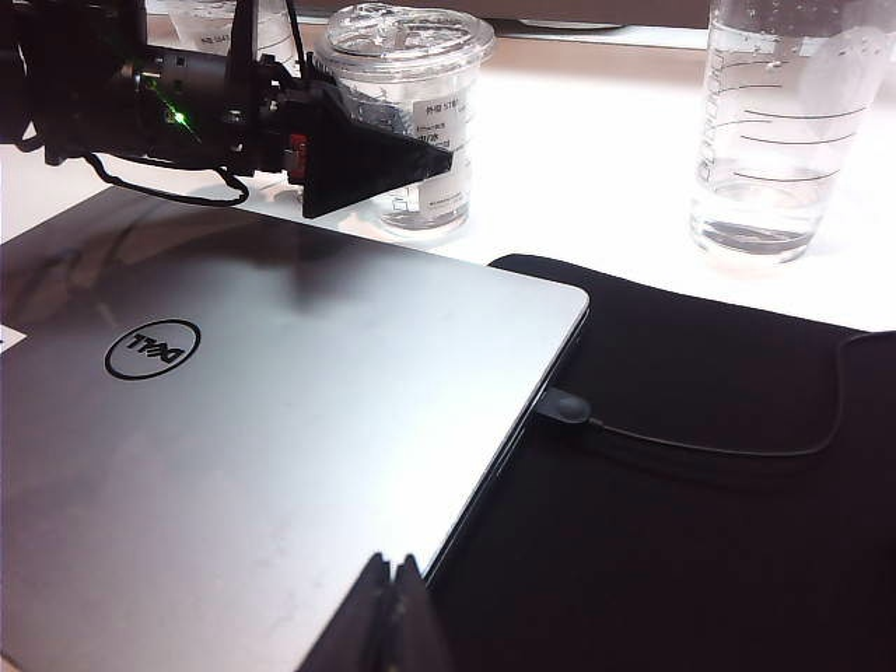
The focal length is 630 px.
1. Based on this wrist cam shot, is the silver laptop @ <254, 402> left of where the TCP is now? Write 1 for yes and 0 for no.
1
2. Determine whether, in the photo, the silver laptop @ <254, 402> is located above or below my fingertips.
In the photo, the silver laptop @ <254, 402> is above the fingertips.
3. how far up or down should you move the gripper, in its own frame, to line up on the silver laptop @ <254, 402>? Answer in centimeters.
Move the gripper 6.9 centimeters down.
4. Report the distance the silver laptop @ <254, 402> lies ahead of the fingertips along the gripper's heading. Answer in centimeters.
13.2 centimeters from the fingertips.
